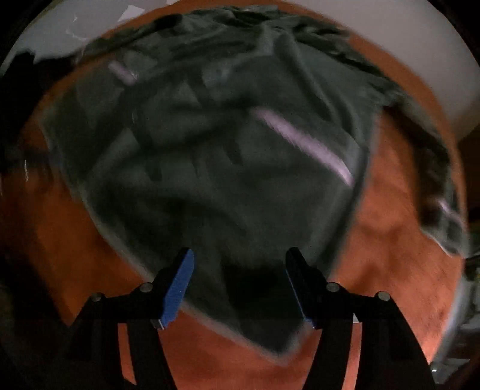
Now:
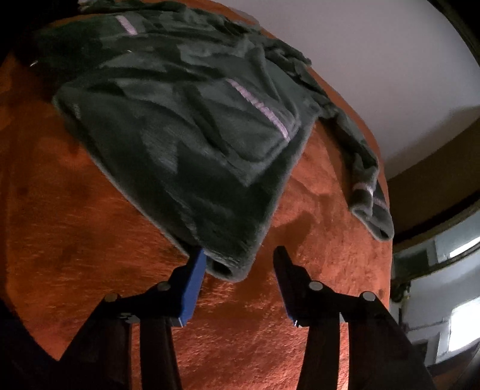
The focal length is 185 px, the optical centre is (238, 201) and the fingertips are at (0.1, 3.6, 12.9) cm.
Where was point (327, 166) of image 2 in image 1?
[396, 177]
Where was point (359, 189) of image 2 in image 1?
[432, 208]
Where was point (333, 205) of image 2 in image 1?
[403, 235]
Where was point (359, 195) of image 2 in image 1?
[433, 216]
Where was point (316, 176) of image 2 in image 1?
[384, 203]
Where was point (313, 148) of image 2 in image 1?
[379, 160]
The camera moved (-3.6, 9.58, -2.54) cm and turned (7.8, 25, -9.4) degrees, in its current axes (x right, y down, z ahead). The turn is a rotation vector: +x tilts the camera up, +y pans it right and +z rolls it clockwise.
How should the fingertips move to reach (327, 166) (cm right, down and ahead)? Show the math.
Same point in image 1: (396, 177)
Lens distortion: too large to triangulate
Estimated depth ≈ 29.1 cm
Right of the camera ≈ 15.5 cm
Down from the camera ≈ -6.2 cm
Offset = (right, down, depth) - fingertips = (15.5, -6.2, 29.1) - (0.1, 3.6, 12.9) = (15.4, -9.8, 16.2) cm
Between the fingers? no
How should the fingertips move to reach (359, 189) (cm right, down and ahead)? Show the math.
Same point in image 1: (432, 208)
Lens distortion: too large to triangulate
Estimated depth ≈ 27.5 cm
Right of the camera ≈ 21.3 cm
Down from the camera ≈ -2.2 cm
Offset = (right, down, depth) - fingertips = (21.3, -2.2, 27.5) - (0.1, 3.6, 12.9) = (21.2, -5.8, 14.6) cm
Between the fingers? no
